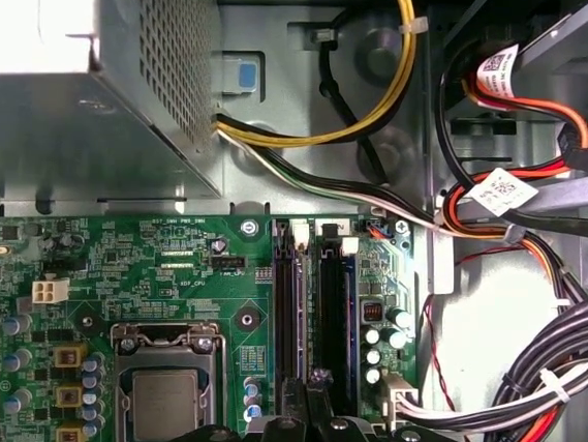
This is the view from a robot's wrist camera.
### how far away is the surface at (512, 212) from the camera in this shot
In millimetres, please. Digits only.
135

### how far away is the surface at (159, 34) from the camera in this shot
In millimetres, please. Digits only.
88

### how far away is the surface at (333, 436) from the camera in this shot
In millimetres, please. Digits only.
97

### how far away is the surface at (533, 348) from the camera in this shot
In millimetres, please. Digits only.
153

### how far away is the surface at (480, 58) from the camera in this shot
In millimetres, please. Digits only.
152

